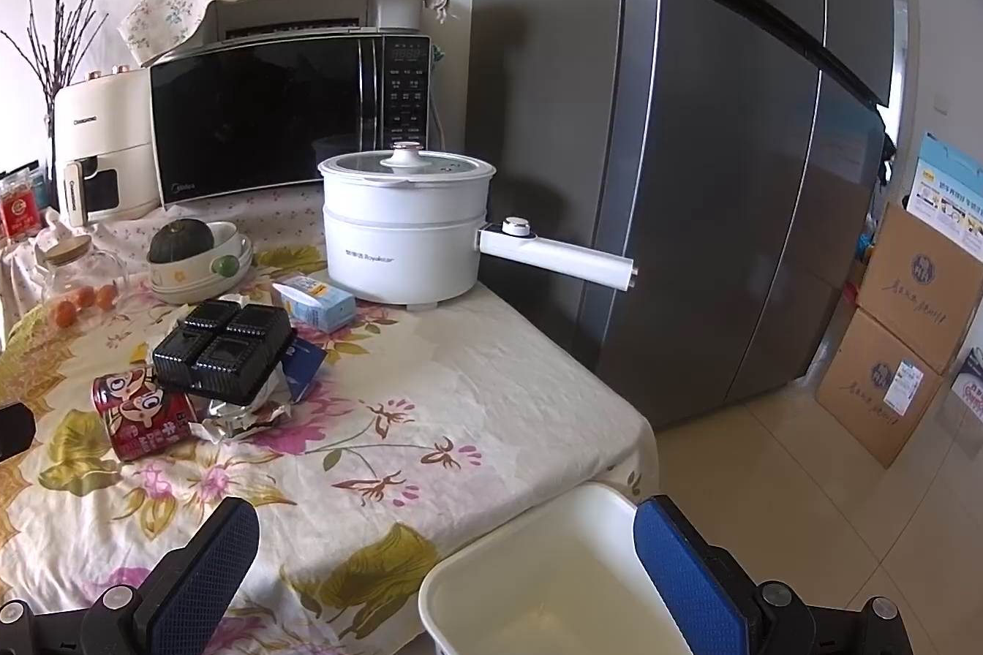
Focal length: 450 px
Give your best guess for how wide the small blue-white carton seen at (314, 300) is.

5.7 cm wide.

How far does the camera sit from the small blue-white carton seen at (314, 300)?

About 51.1 cm from the camera.

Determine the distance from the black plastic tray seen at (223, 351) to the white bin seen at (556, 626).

Roughly 50.0 cm in a straight line.

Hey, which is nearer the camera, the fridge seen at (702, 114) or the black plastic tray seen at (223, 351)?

The black plastic tray is the nearer one.

